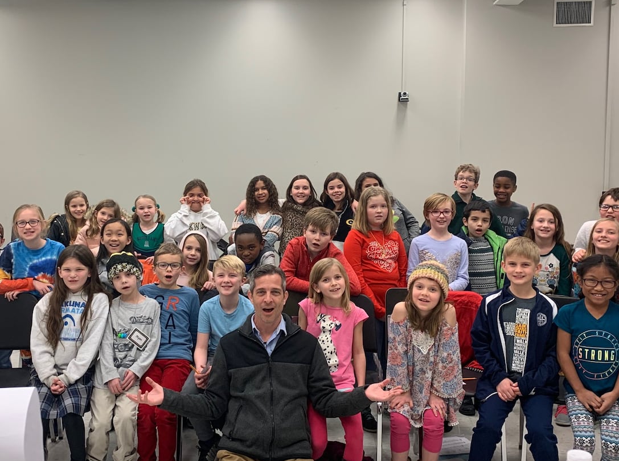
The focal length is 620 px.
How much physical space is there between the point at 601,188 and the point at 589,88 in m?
1.23

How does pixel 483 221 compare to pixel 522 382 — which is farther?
pixel 483 221

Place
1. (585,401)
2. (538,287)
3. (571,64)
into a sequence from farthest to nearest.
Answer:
(571,64), (538,287), (585,401)

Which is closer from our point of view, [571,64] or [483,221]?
[483,221]

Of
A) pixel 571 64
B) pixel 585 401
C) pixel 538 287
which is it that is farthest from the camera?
pixel 571 64

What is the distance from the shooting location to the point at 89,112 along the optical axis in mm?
8239

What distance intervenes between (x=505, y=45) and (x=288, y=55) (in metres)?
2.69

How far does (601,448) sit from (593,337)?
0.74 meters

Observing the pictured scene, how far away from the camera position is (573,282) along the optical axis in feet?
13.9

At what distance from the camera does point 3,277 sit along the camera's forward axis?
377 centimetres

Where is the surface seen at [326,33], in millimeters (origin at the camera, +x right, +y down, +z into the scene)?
(213, -2568, 8114)

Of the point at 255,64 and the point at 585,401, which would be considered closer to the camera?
the point at 585,401

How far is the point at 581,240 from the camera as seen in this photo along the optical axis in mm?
4402

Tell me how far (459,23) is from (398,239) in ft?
16.1

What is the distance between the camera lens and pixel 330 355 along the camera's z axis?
10.6 ft

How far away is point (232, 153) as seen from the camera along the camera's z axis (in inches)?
326

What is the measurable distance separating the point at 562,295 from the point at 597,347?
94cm

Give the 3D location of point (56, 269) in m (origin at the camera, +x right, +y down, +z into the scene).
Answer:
(-1.36, 0.21, 3.24)

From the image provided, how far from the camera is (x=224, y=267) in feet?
10.9

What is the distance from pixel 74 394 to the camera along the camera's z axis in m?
3.11

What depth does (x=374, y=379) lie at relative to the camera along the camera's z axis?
3401 mm

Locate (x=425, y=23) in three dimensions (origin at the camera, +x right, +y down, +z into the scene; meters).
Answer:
(1.47, -2.65, 8.06)

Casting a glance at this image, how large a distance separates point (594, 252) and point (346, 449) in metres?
2.13
